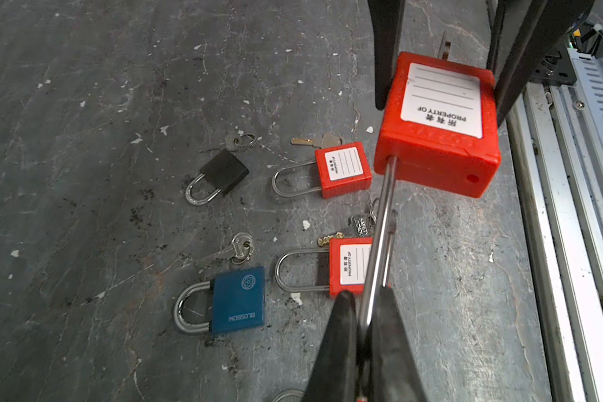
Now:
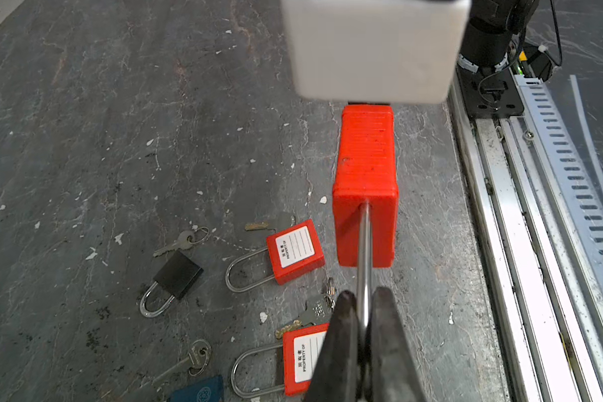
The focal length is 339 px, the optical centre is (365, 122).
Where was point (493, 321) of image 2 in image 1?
[532, 267]
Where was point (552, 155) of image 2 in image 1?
[601, 127]
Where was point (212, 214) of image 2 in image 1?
[258, 123]
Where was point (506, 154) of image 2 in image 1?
[554, 119]
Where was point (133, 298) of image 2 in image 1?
[177, 186]
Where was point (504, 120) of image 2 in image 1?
[554, 88]
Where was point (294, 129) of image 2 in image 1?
[343, 60]
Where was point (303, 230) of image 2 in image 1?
[353, 151]
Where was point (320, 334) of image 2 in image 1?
[366, 248]
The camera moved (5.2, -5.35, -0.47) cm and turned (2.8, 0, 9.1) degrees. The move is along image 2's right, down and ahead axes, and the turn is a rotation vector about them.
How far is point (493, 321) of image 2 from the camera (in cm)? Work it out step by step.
Same point in image 1: (532, 267)
Lens distortion: small, but non-square pixels can throw off triangulation
Depth ≈ 29.1 cm
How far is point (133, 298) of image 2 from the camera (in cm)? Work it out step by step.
Same point in image 1: (177, 186)
Lens distortion: small, but non-square pixels can throw off triangulation
Depth ≈ 30.2 cm
